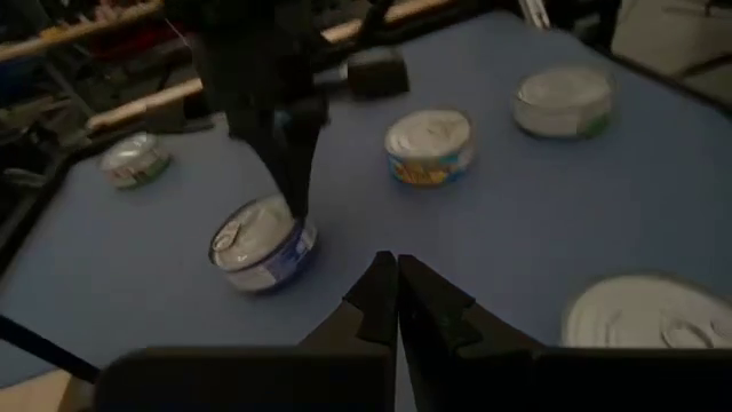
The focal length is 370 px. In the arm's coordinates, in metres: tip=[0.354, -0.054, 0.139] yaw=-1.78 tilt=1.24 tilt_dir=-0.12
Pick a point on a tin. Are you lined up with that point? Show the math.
Tin: pixel (263, 243)
Going straight down, the gripper lands: below the image
Gap right in the image ≈ -0.119 m
Gap up in the image ≈ 0.130 m
Image right, in the arm's axes = (cos(yaw), sin(yaw)) = (cos(-1.78), sin(-1.78)) = (-0.208, -0.978)
Image up, in the arm's axes = (-sin(yaw), cos(yaw)) = (0.978, -0.208)
Move = gap right · image right + gap up · image up = -0.119 · (-0.208, -0.978) + 0.130 · (0.978, -0.208) = (0.152, 0.089) m
Goal = tip + move = (0.354, -0.054) + (0.152, 0.089) = (0.506, 0.035) m
Length of the move = √(0.152² + 0.089²) = 0.176 m
Lined up (within 0.02 m)? 0.176 ≥ 0.02, so no
